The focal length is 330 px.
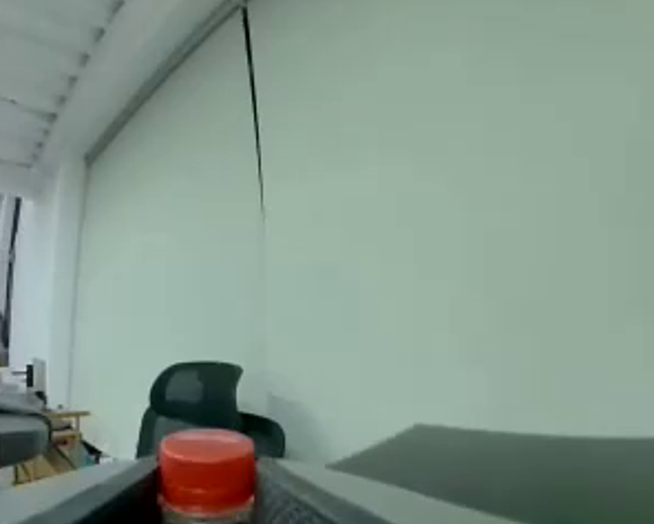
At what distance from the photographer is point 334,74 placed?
0.960m

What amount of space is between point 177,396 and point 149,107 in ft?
5.237

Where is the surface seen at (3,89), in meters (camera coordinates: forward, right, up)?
(1.512, -2.119, 1.344)

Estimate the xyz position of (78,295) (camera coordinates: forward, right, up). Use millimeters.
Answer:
(1845, -1668, -202)

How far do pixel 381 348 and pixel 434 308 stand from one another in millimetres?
147

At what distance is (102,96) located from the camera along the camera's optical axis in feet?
5.292

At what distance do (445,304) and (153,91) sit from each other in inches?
70.93

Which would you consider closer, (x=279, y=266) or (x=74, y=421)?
(x=279, y=266)

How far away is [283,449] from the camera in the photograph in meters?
0.684

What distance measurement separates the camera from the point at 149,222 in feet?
4.677

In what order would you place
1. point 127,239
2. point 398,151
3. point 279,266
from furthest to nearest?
point 127,239, point 279,266, point 398,151

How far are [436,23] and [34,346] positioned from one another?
120.99 inches

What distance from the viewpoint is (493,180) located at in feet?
2.313

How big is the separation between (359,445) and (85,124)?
240.6cm

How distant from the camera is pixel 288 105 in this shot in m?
1.040

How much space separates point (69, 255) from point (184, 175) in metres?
1.370

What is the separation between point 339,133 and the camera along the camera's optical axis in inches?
36.46

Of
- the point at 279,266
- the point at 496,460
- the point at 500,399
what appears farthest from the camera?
the point at 279,266

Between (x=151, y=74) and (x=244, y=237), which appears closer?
(x=244, y=237)

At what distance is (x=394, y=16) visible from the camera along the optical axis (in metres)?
0.868

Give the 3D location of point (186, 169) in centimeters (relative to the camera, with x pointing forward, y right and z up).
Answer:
(130.6, -56.4, 40.5)

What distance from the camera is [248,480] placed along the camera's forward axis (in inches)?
3.63

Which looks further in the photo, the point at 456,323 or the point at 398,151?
the point at 398,151
